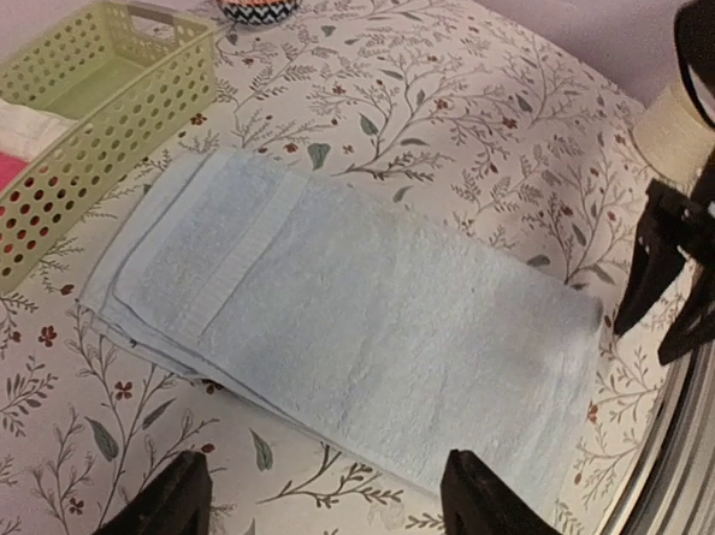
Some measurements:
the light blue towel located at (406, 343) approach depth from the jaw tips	6.1 inches
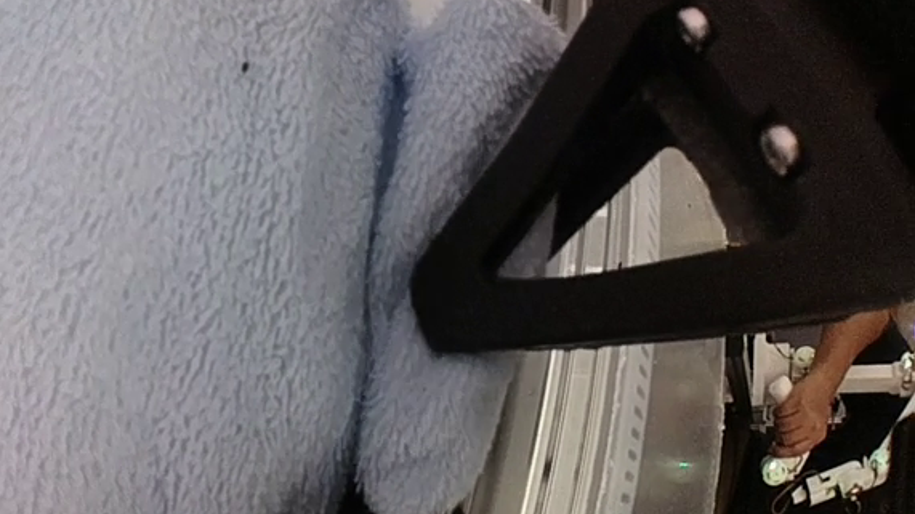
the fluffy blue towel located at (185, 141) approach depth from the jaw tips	0.3 inches
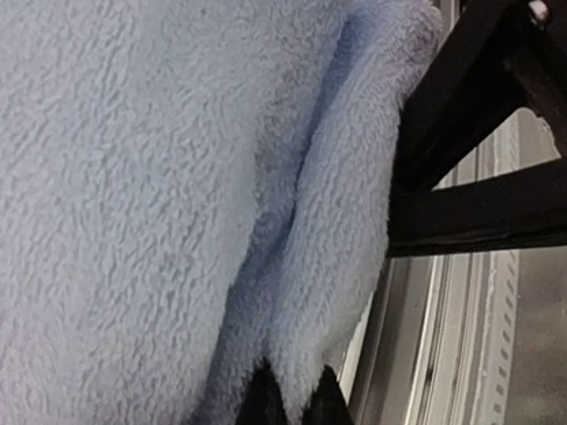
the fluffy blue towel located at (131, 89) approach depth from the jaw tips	0.5 inches
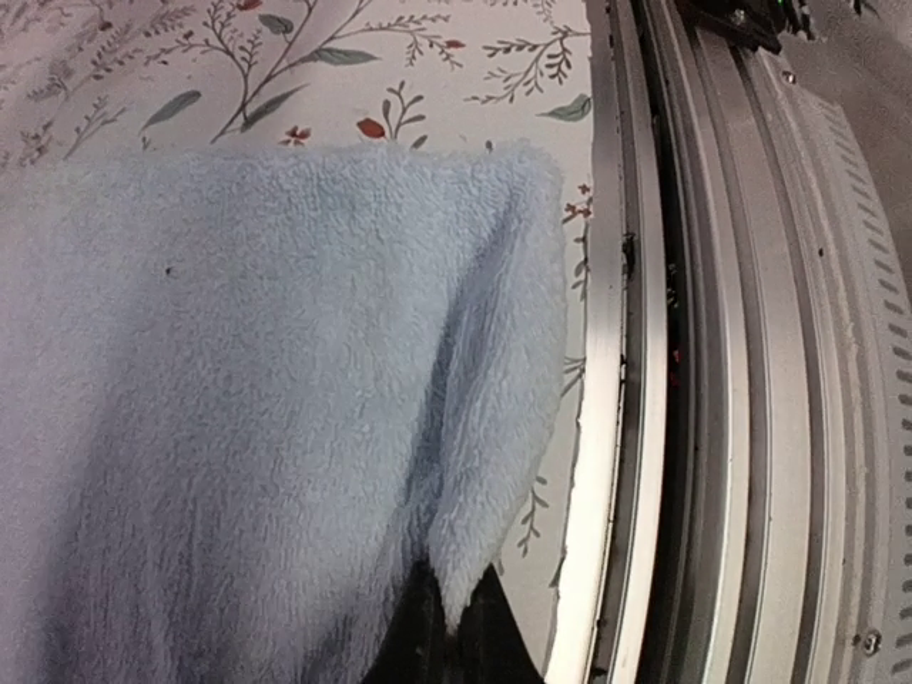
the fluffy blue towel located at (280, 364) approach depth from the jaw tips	1.6 inches
